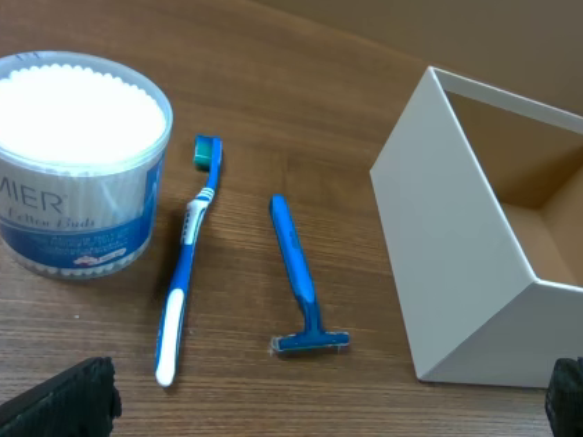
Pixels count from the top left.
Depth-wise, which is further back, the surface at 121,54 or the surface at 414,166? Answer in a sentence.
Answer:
The surface at 121,54 lies farther out.
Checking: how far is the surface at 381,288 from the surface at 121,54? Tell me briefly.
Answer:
Looks like 28.4 centimetres.
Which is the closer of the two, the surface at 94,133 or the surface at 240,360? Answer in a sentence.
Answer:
Pretty sure it's the surface at 94,133.
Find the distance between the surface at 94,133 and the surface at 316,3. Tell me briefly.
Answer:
Somewhere around 42.0 centimetres.
